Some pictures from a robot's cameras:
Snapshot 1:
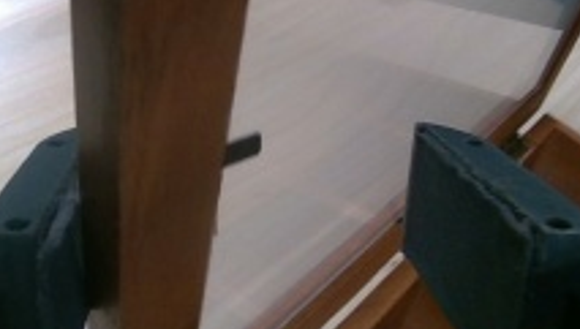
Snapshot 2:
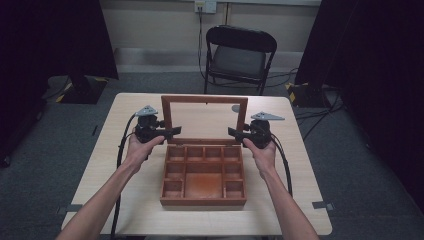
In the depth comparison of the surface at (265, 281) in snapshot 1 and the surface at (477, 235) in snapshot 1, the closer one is the surface at (477, 235) in snapshot 1.
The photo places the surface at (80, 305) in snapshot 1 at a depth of 79mm.
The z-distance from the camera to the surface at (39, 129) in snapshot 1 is 259mm.
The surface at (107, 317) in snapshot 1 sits 80mm from the camera.
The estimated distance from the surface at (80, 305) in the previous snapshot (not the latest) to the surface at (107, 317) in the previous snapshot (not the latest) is 4mm.
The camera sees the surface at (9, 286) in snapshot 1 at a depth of 66mm.
